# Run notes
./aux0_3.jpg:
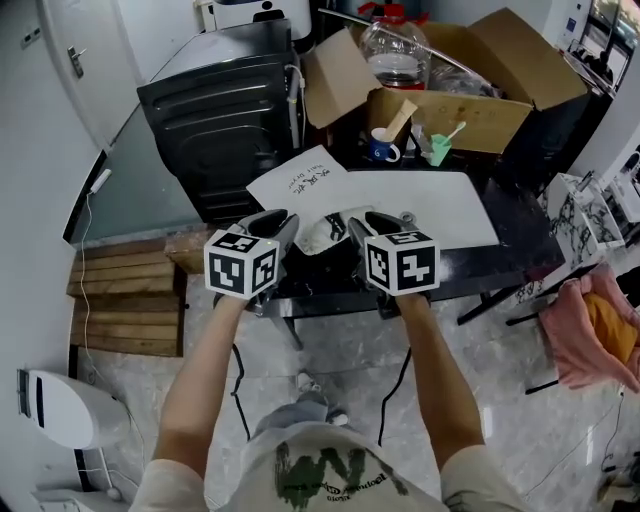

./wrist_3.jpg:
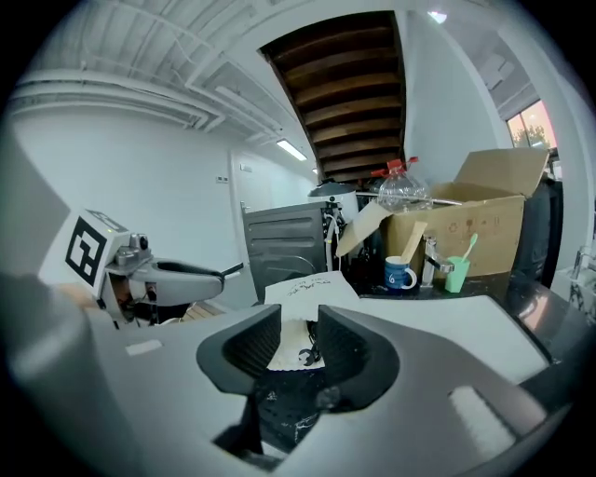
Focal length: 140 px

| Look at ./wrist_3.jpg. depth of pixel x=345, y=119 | 4.5 ft |
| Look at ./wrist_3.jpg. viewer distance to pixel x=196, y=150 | 5.0 ft |
